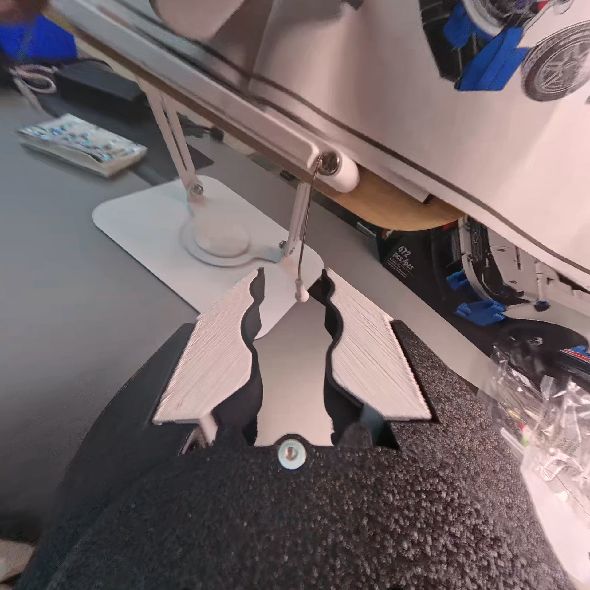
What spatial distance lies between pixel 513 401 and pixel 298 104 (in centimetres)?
35.5

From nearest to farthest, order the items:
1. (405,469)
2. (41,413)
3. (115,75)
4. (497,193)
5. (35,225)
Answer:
1. (405,469)
2. (497,193)
3. (41,413)
4. (35,225)
5. (115,75)

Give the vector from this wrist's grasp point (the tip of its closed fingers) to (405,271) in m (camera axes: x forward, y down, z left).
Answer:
(0.195, -0.018, -0.155)

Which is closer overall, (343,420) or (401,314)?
(343,420)

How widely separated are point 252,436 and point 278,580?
0.163 m

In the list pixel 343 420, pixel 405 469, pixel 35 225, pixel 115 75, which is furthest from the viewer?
pixel 115 75

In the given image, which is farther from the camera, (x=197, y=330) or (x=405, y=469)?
(x=197, y=330)

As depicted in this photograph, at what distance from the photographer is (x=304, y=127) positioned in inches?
4.72

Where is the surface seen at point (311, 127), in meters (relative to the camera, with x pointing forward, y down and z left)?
(0.118, -0.080, -0.008)

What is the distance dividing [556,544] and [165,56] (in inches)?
15.34

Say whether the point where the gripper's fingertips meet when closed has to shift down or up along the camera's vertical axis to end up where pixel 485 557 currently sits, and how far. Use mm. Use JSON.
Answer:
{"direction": "down", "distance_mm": 56}

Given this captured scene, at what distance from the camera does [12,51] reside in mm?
372

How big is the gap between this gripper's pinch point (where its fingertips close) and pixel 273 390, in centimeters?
11.4

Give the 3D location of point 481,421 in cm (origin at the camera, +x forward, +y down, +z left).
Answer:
(6.2, 3.2, -4.6)

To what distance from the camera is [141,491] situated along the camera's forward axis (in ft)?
0.151

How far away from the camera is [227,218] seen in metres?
0.308

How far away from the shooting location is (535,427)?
0.245 m

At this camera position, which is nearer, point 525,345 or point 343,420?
point 343,420

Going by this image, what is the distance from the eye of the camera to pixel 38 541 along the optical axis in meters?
0.128

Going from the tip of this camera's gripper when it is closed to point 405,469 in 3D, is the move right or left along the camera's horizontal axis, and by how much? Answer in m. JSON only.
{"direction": "right", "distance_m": 0.022}

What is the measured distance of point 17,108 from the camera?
1.031ft

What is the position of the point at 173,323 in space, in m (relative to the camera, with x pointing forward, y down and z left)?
(0.218, 0.025, 0.107)

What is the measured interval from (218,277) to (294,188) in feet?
0.842

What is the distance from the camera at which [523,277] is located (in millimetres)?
258

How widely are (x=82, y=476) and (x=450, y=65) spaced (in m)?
0.171

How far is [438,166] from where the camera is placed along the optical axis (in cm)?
11.0

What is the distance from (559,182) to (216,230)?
27.3cm
